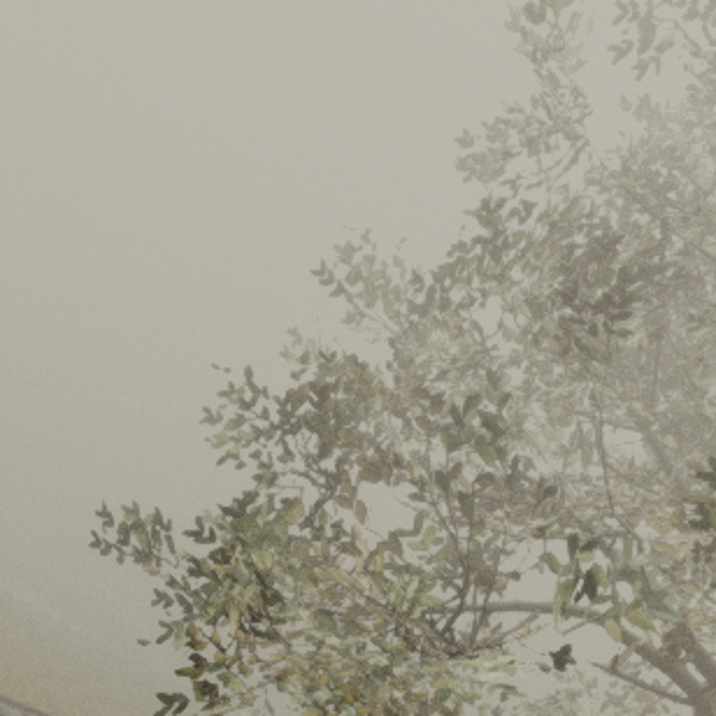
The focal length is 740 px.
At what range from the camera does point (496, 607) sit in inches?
317

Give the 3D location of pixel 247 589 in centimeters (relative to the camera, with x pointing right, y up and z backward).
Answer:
(-93, -196, -595)

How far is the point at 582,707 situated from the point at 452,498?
16.7ft

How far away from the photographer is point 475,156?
1183cm

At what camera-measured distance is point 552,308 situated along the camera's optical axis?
7.38m

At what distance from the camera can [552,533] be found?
6.60 meters

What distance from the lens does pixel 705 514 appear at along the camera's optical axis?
5880 mm

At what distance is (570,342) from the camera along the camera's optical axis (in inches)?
275

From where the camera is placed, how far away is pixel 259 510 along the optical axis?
26.2 ft

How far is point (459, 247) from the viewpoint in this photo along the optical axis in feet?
26.9

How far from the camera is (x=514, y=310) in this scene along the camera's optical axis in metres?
8.05

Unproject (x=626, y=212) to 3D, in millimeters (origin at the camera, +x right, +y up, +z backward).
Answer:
(3643, 1842, -10917)
